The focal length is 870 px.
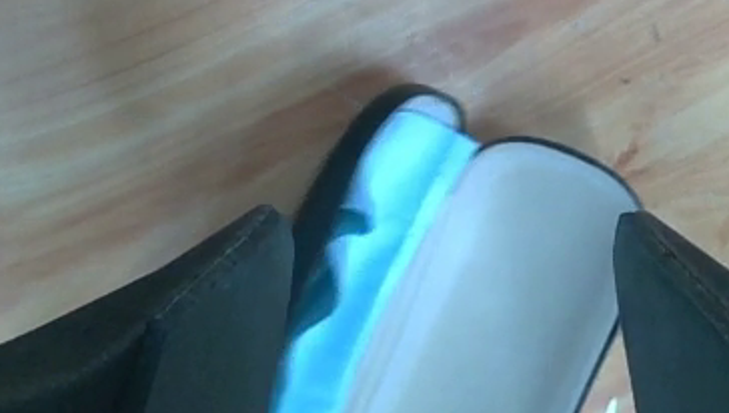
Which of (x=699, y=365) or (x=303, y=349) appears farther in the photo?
(x=303, y=349)

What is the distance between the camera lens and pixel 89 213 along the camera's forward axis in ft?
0.780

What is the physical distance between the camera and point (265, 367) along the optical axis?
0.137 m

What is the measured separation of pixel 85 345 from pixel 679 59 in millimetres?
235

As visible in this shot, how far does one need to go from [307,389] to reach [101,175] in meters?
0.080

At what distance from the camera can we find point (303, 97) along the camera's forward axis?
0.798 ft

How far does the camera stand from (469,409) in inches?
10.43

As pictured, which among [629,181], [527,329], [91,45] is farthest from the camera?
[629,181]

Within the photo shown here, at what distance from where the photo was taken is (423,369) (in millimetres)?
262

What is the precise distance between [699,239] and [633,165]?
42mm

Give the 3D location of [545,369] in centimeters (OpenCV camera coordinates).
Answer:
(5.5, 4.9, 26.3)

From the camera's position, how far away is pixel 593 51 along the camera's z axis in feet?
0.865

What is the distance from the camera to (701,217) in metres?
0.295

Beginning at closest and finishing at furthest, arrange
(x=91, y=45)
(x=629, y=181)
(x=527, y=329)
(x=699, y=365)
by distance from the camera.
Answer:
1. (x=699, y=365)
2. (x=91, y=45)
3. (x=527, y=329)
4. (x=629, y=181)

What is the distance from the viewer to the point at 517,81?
0.259m

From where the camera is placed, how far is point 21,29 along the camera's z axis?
21.9cm

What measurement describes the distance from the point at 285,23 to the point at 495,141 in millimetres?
70

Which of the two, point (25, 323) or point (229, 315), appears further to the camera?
point (25, 323)

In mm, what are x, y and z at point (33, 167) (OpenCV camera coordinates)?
(-84, -11, 230)

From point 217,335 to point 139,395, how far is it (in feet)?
0.080

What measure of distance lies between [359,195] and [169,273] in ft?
0.416

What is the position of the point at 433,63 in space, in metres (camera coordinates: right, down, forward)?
(0.021, -0.042, 0.251)
